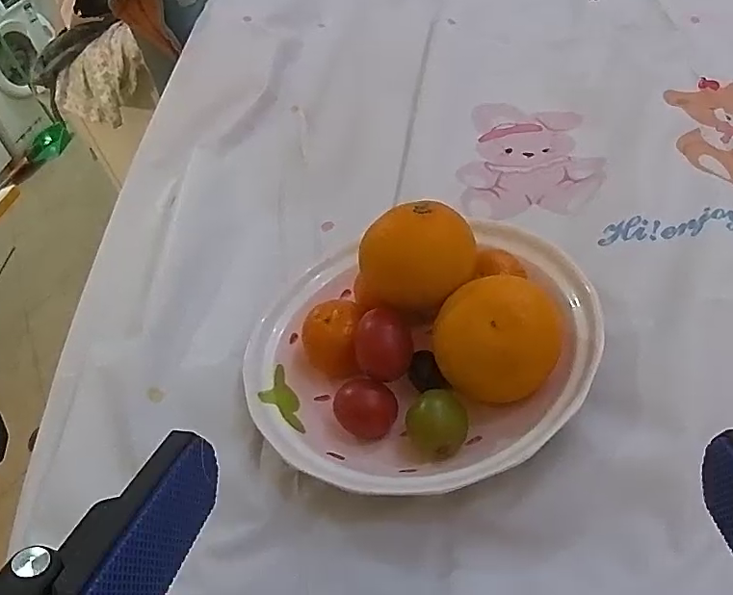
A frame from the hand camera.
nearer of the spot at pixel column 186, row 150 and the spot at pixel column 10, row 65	the spot at pixel column 186, row 150
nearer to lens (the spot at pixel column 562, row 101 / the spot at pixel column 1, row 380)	the spot at pixel column 562, row 101
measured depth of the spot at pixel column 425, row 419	11.2 inches
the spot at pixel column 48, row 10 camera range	100.3 inches
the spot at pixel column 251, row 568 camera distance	10.6 inches
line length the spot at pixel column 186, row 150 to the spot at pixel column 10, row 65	101.7 inches
